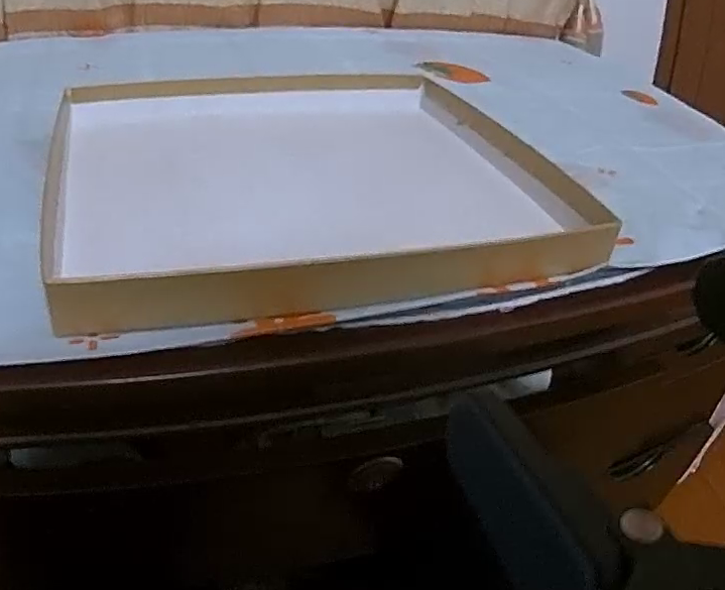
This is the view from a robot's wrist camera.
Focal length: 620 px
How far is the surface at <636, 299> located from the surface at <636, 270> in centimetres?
2.0 cm.

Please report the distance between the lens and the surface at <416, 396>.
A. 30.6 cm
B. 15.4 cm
A

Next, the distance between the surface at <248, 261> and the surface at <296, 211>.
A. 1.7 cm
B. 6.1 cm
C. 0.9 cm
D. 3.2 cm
B

